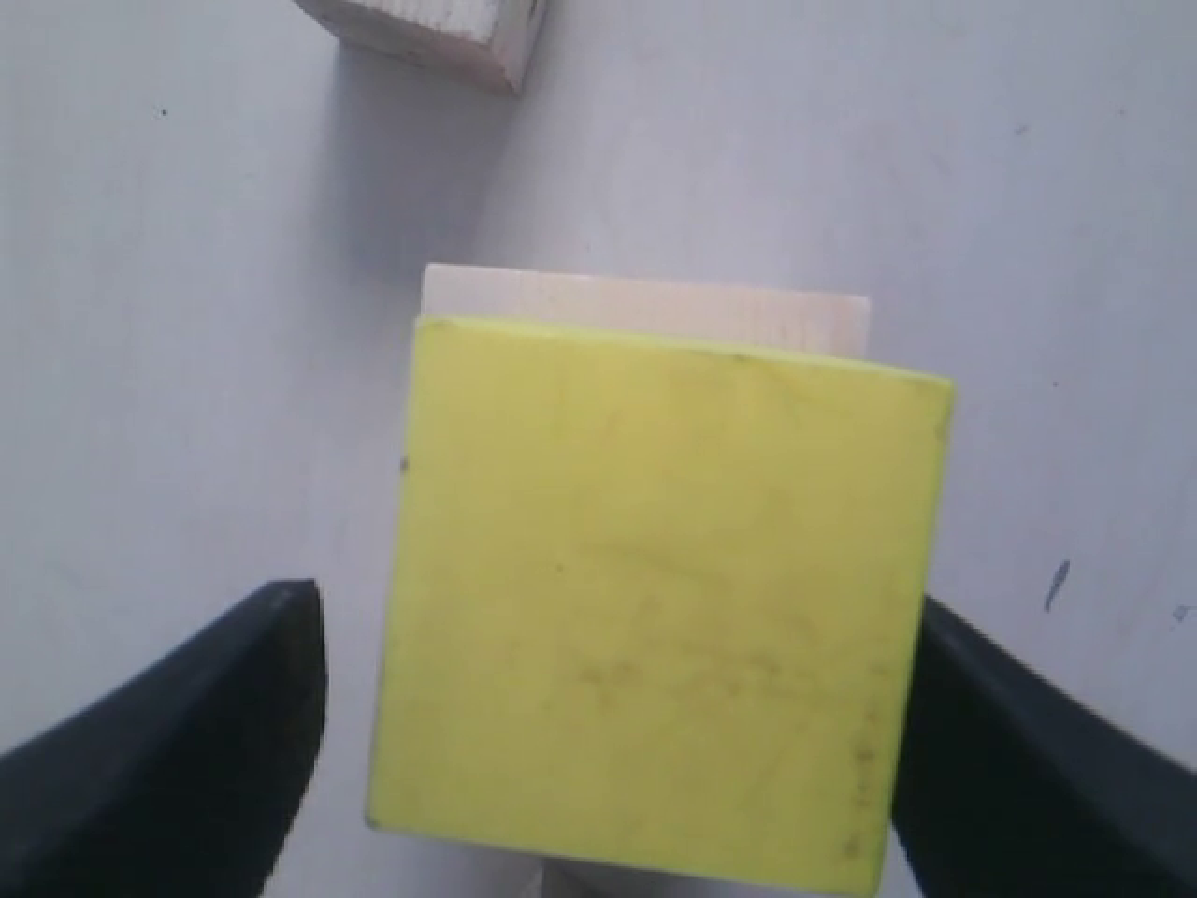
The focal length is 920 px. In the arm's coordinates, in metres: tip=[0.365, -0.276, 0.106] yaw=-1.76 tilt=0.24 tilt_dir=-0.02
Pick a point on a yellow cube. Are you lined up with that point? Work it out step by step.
Yellow cube: at (655, 599)
Going straight down, the gripper lands at: (607, 652)
Offset right in the picture ≈ 0.006 m
Offset up in the picture ≈ 0.012 m
Picture right, in the arm's axes = (cos(yaw), sin(yaw)) = (cos(-1.76), sin(-1.76)) = (-0.188, -0.982)
Picture up, in the arm's axes = (-sin(yaw), cos(yaw)) = (0.982, -0.188)
Move = offset right × picture right + offset up × picture up = 0.006 × (-0.188, -0.982) + 0.012 × (0.982, -0.188) = (0.011, -0.008) m
New position = tip + move = (0.365, -0.276) + (0.011, -0.008) = (0.376, -0.284) m
Distance to move = √(0.011² + (-0.008)²) = 0.014 m
Lined up (within 0.02 m)? 0.014 < 0.02, so yes
